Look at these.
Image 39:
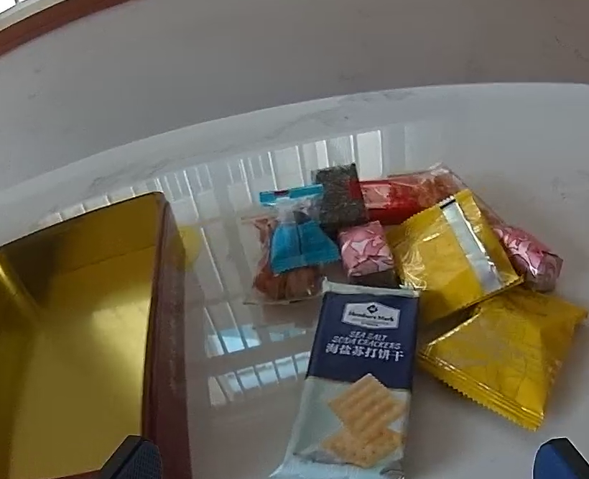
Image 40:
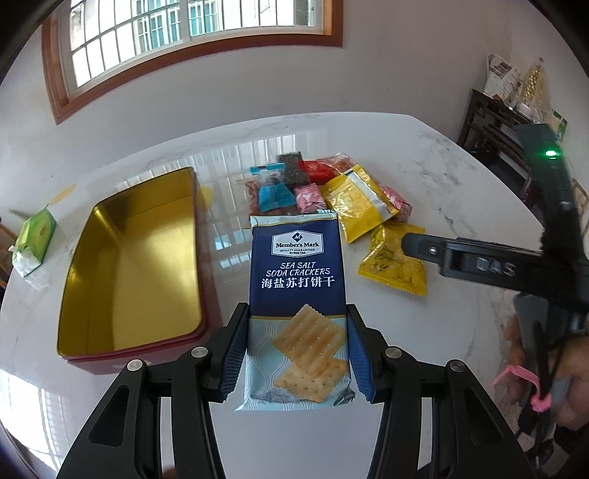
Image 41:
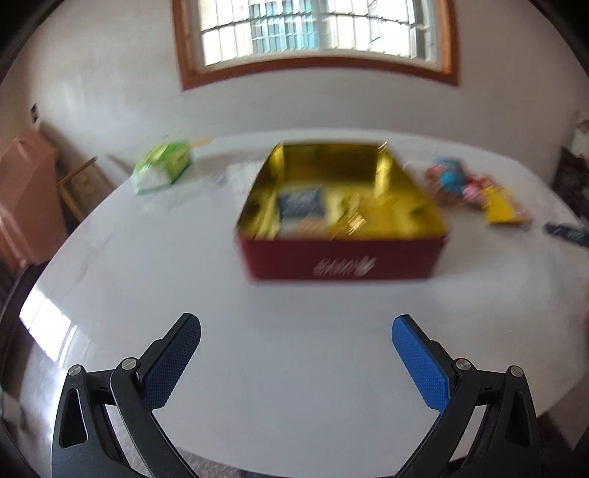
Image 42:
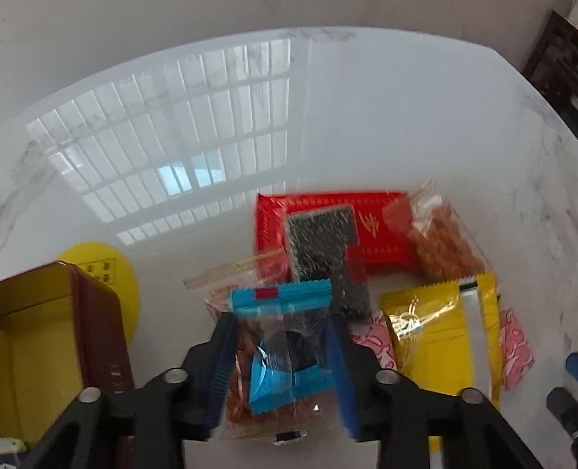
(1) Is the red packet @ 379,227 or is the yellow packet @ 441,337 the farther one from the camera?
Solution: the red packet
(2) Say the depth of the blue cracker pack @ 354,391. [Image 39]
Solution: 19.7 centimetres
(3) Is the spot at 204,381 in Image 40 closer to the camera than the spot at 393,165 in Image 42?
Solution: yes
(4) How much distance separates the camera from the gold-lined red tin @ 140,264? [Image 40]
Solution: 23.0 centimetres
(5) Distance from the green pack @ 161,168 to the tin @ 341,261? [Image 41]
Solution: 38.7 centimetres
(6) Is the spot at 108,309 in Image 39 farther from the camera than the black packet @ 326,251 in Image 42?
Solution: yes
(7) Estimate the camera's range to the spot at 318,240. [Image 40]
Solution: 13.1 centimetres
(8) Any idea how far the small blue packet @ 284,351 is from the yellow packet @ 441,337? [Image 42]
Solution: 8.8 centimetres
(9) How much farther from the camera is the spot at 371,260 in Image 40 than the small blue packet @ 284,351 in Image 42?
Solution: 9.6 centimetres
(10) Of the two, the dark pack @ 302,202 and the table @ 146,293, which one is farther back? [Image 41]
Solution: the dark pack
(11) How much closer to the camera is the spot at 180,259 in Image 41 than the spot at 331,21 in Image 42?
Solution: 61.3 centimetres
